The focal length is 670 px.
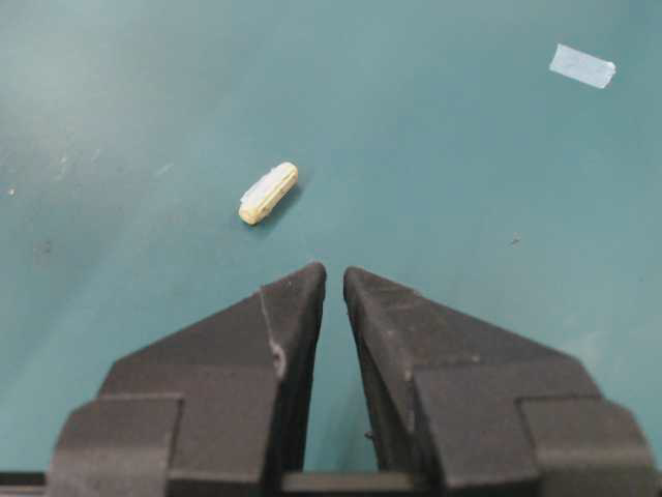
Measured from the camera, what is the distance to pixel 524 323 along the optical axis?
0.657 feet

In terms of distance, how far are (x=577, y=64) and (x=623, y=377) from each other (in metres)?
0.13

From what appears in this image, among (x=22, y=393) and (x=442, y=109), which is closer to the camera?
(x=22, y=393)

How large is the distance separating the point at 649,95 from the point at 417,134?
0.10 m

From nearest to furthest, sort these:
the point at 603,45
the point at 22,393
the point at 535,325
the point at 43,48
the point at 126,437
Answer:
the point at 126,437 → the point at 22,393 → the point at 535,325 → the point at 43,48 → the point at 603,45

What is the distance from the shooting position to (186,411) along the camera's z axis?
71 mm

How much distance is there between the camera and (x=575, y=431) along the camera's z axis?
6.8 centimetres

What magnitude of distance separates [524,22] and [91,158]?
0.18 m

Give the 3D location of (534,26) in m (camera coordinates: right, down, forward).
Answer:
(0.086, -0.096, 0.279)

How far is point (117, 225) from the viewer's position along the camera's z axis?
0.652 ft

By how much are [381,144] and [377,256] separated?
46mm

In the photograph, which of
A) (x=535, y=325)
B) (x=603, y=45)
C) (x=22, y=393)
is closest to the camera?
(x=22, y=393)

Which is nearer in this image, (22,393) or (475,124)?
(22,393)

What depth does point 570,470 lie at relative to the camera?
0.06 meters

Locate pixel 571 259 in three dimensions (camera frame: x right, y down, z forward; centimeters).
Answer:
(7.9, 0.1, 21.6)

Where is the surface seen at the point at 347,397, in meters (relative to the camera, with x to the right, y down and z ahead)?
(0.005, 0.038, 0.181)

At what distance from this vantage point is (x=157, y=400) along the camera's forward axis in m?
0.07

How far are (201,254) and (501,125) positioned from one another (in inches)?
4.74

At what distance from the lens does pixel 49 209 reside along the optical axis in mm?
198

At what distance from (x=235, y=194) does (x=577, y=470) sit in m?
0.16

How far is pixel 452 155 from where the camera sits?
9.18 inches

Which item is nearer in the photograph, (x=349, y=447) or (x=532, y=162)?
(x=349, y=447)

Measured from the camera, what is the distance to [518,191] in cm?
22.9
